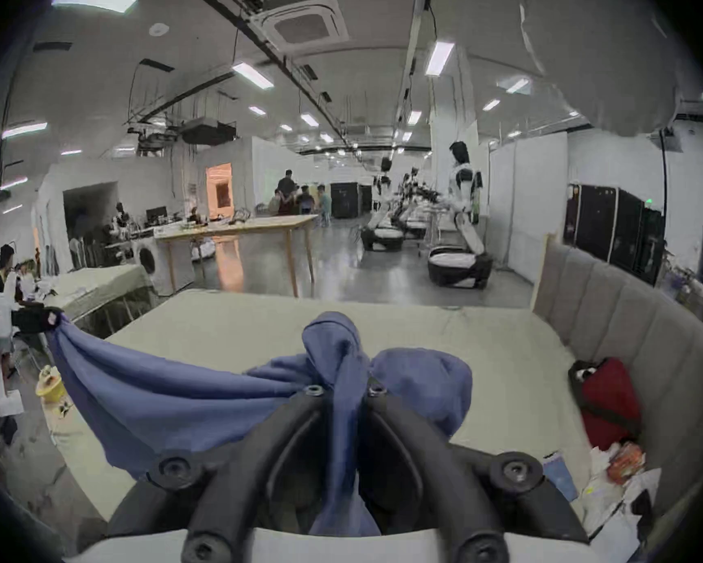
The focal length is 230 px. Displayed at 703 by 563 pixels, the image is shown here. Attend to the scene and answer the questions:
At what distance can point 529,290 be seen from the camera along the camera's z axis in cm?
217.8

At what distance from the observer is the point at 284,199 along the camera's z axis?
577.4cm

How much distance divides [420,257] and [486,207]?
4.717 ft

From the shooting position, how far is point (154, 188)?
5.07 meters

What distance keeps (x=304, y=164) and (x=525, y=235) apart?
811.0 cm

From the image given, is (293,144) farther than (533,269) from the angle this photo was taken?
Yes

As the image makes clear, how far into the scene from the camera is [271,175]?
709.2cm

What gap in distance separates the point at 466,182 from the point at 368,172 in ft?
20.07

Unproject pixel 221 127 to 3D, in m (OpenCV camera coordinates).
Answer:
(-3.809, -4.524, 5.082)

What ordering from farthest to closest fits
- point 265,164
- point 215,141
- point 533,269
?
point 265,164 > point 215,141 > point 533,269

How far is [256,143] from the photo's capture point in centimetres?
597.9

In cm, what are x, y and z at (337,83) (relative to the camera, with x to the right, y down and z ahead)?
(-43.6, -642.3, 570.7)

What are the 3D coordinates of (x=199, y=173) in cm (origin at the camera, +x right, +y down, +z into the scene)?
(-527.7, -375.2, 631.7)

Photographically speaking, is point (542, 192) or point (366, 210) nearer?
point (542, 192)

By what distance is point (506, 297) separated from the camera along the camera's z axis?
6.764 ft

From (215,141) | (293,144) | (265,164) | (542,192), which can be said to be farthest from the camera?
(293,144)

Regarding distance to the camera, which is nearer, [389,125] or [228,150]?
[228,150]

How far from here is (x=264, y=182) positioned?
6.75 m

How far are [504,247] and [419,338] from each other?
294.5 cm

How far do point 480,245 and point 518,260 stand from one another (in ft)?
2.87

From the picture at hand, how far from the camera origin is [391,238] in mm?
3692

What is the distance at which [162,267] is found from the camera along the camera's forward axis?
2.10m

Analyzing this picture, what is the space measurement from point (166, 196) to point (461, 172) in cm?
814.4
